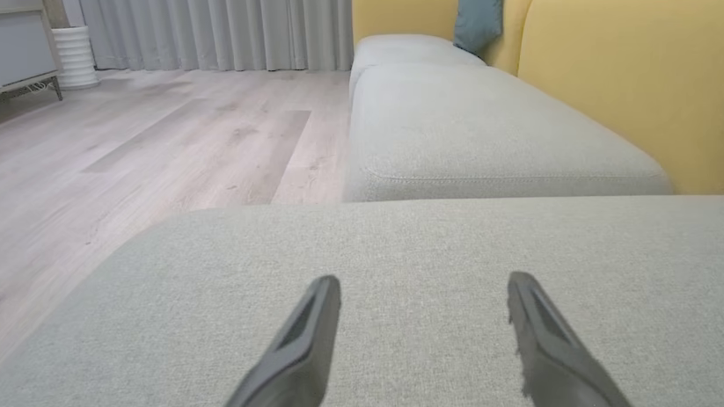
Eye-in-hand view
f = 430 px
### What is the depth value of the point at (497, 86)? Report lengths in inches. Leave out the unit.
45.9

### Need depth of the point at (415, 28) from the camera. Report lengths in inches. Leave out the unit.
109.0

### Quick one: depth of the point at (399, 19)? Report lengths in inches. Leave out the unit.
109.0

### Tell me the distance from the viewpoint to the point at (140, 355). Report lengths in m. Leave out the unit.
0.296

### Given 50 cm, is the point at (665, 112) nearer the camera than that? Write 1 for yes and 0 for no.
0

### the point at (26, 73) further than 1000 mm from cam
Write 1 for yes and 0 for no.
1

